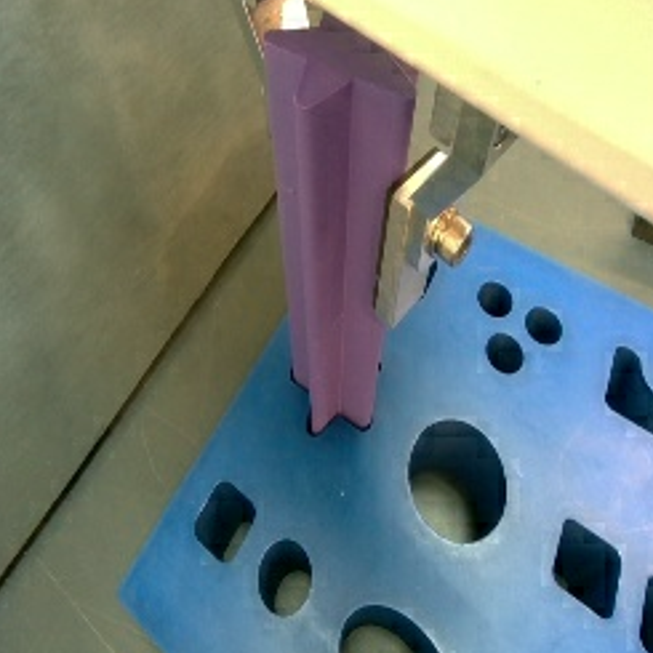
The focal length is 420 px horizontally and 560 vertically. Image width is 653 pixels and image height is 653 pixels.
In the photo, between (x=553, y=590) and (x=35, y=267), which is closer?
(x=553, y=590)

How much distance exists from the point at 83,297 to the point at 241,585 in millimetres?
168

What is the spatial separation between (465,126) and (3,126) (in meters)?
0.25

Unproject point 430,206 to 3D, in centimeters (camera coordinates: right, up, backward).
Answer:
(2.7, 2.3, -11.0)

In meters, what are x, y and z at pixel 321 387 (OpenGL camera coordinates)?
(-0.002, -0.019, -0.169)

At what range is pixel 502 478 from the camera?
0.581 ft

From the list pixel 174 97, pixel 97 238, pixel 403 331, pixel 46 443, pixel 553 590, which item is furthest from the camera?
pixel 174 97

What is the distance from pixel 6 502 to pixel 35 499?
1.3 centimetres

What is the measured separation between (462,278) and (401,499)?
0.318 ft

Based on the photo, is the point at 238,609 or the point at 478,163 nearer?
the point at 478,163

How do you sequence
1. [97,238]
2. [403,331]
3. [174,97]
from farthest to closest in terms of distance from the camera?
[174,97]
[97,238]
[403,331]

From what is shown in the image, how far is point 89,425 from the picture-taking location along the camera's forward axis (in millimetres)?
247

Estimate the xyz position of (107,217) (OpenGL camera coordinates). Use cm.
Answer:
(-13.7, 5.1, -25.8)

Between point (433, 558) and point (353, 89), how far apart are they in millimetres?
131

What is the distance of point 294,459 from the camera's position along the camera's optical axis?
18.2 cm

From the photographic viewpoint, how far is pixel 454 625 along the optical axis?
0.15m

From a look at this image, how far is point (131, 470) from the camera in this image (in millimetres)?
248

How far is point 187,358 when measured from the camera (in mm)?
281

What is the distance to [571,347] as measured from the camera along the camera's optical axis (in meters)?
0.20

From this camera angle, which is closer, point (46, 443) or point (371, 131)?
point (371, 131)

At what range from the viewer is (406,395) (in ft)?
0.63

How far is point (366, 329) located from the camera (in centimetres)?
14.9

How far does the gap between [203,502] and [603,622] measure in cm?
15.6
